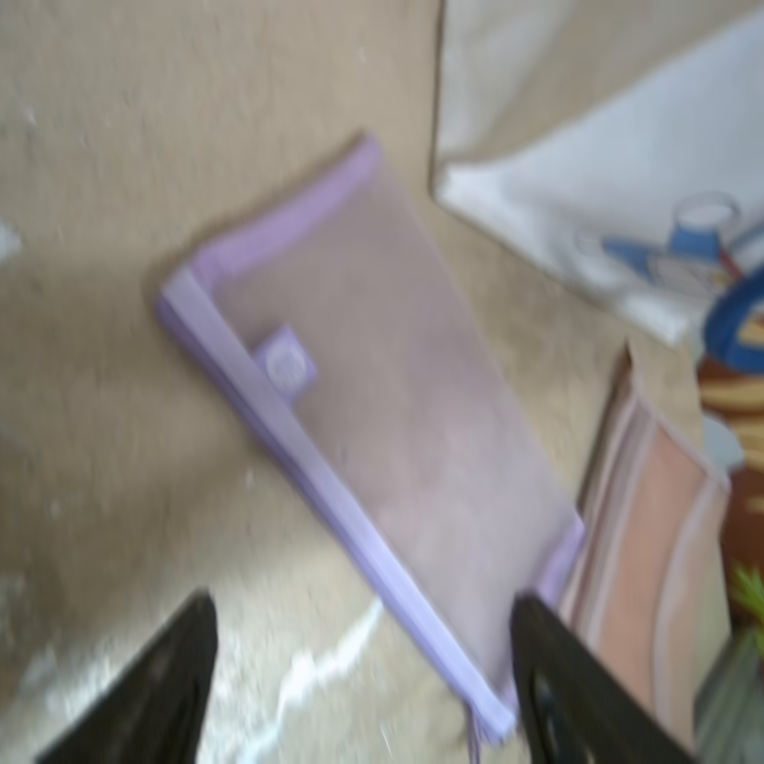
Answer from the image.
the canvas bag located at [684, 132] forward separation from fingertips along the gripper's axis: 12.2 centimeters
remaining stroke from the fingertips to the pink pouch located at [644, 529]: 14.3 centimeters
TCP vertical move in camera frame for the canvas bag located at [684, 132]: up
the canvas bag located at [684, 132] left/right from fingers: right 12.1 centimeters
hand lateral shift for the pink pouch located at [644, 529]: right 18.0 centimeters
